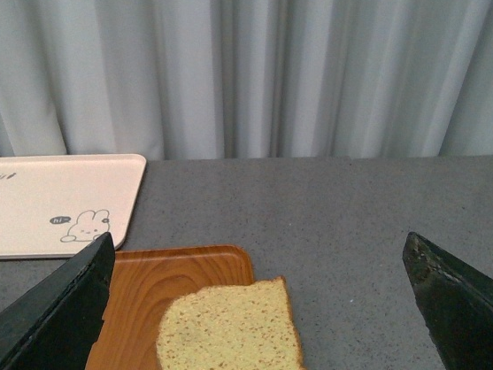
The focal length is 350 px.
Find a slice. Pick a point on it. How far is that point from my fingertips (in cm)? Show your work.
Where the fingertips would meet: at (250, 240), depth: about 10.0 cm
Slice: at (217, 327), depth: about 36.4 cm
Ahead = object depth - fingertip depth = 36.4 - 10.0 = 26.4 cm
Right of the fingertips: about -1.4 cm
Down from the fingertips: about 15.0 cm
Straight-line distance = sqrt(ahead^2 + right^2 + down^2) = sqrt(26.4^2 + (-1.4)^2 + 15.0^2) = 30.4 cm
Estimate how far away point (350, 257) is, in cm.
48.3
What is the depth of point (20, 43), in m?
0.58
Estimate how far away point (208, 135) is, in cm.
70.3
